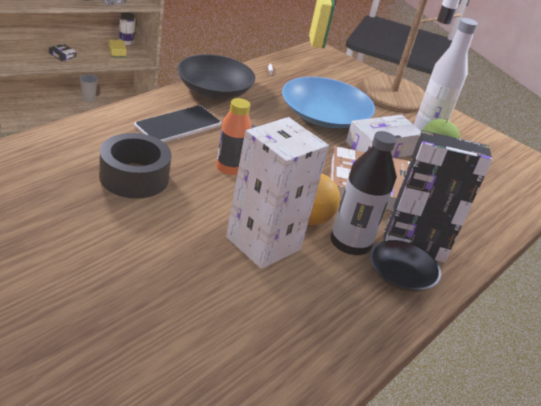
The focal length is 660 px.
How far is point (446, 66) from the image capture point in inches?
47.42

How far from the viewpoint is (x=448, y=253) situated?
98.5cm

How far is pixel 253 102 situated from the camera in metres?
1.285

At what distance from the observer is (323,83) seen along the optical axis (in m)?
1.346

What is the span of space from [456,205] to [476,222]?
0.587 feet

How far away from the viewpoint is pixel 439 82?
1.219 m

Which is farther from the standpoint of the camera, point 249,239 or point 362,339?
point 249,239

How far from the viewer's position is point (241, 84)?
4.295 ft

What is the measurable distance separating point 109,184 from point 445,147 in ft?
1.589

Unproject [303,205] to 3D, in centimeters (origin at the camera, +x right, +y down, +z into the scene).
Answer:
(4.5, 0.4, 89.4)

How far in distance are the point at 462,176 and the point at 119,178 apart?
485 millimetres

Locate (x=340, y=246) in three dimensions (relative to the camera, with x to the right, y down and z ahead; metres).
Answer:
(0.102, 0.063, 0.971)

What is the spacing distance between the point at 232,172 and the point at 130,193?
17.9 cm

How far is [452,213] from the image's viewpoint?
0.944 m

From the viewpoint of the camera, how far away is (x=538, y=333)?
2298 mm

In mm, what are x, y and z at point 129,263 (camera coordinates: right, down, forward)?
(-188, 81, 873)

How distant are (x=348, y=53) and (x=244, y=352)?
2276 millimetres

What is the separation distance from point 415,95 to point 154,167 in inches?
26.18

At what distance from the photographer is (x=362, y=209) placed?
0.922 metres
